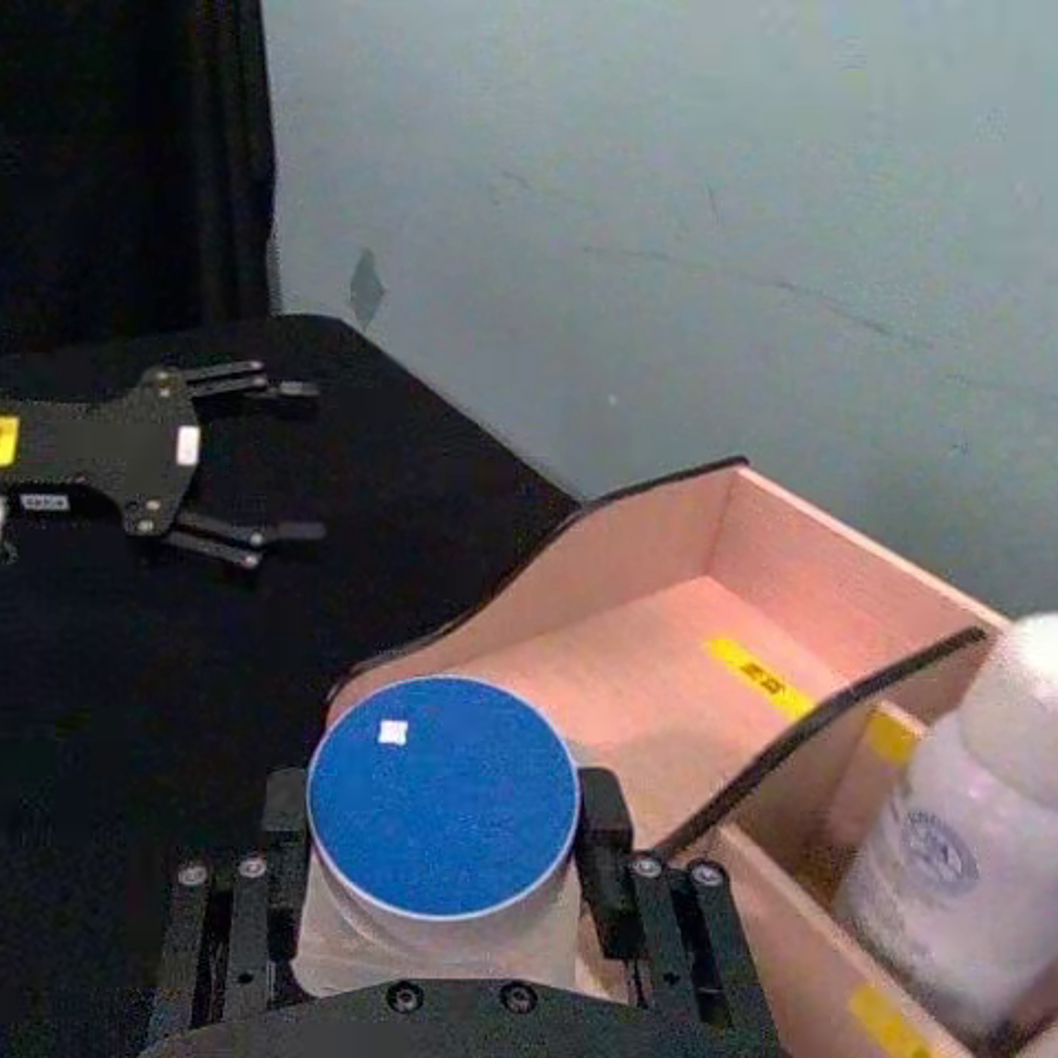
In the real world, how wide is the blue lid?
(1) 18 millimeters
(2) 72 millimeters
(3) 46 millimeters
(4) 29 millimeters
3

Next: the blue lid or the tiered storage box, which is closer to the camera?
(1) the tiered storage box
(2) the blue lid
2

Compute the norm of the vector from the blue lid located at (x=435, y=801) to the tiered storage box located at (x=673, y=640).
(1) 220 millimeters
(2) 320 millimeters
1

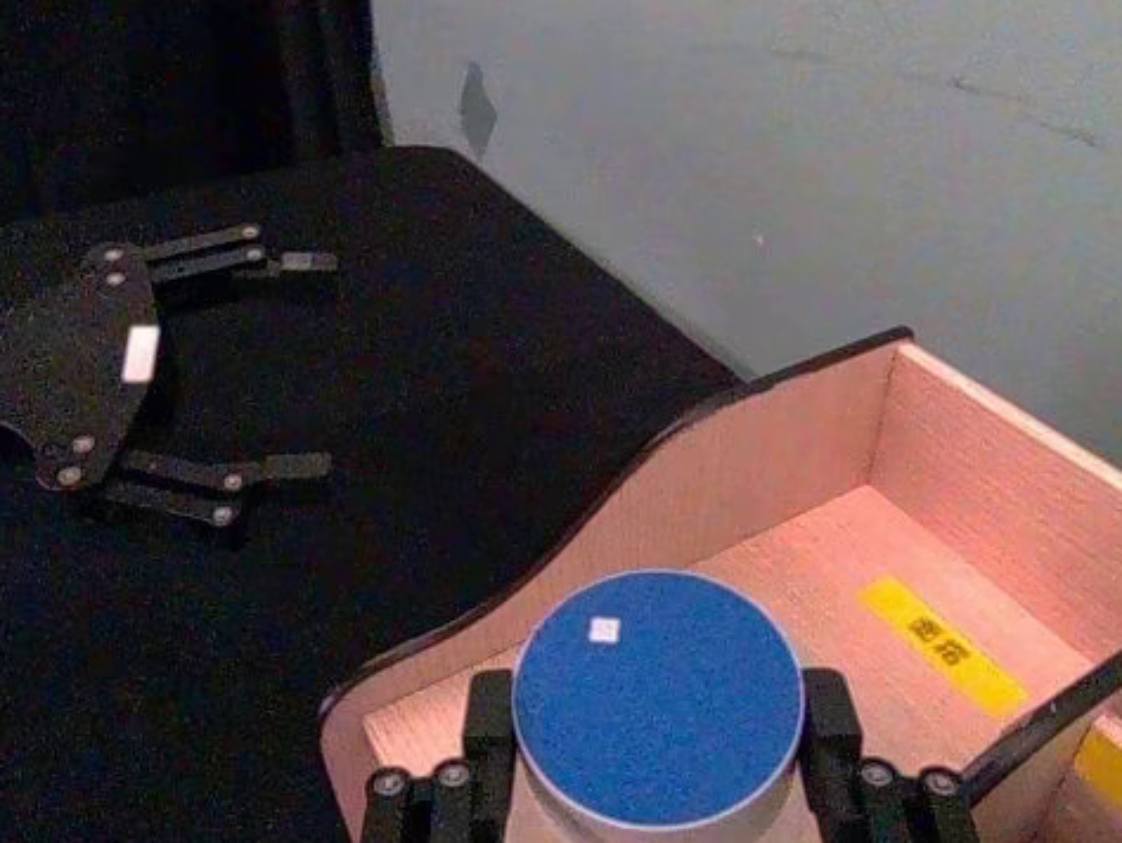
In the real world, how wide is the lid?
(1) 13 millimeters
(2) 46 millimeters
(3) 31 millimeters
(4) 20 millimeters
2

